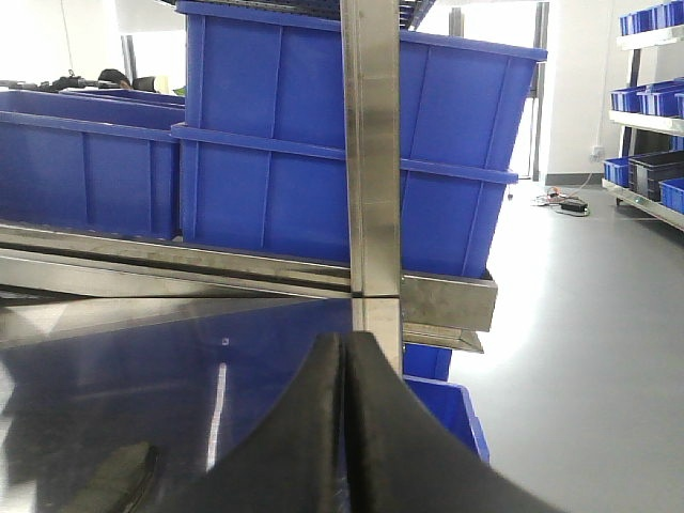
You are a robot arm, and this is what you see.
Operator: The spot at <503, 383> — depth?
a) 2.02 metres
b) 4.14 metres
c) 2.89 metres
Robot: a) 2.02 metres
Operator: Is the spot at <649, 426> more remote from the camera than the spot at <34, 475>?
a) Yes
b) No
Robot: a) Yes
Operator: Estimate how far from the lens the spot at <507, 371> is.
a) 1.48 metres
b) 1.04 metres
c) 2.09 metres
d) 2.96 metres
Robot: c) 2.09 metres
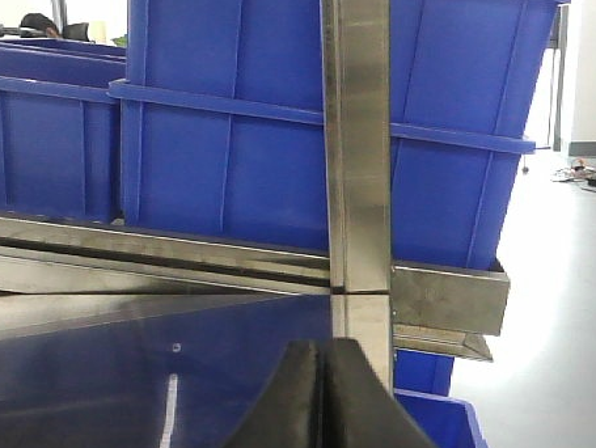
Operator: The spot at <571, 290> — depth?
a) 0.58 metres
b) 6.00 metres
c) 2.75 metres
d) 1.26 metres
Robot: c) 2.75 metres
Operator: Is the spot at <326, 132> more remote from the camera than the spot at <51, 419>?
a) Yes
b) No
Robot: a) Yes
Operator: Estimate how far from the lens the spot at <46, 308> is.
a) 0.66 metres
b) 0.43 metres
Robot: a) 0.66 metres
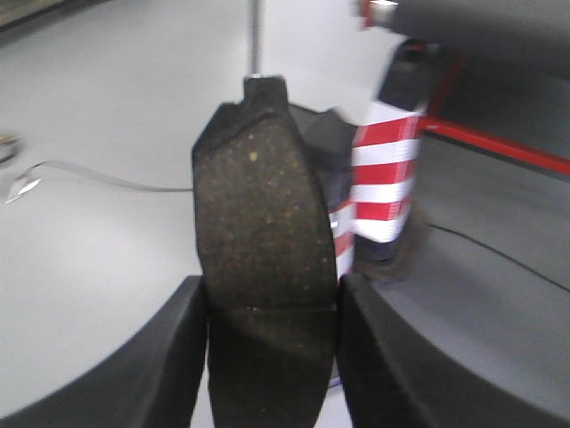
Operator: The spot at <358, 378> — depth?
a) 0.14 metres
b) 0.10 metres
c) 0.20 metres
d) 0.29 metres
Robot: b) 0.10 metres
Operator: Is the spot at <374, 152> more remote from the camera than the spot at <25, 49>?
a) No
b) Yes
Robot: a) No
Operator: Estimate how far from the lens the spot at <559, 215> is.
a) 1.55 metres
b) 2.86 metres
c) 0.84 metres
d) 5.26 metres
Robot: a) 1.55 metres
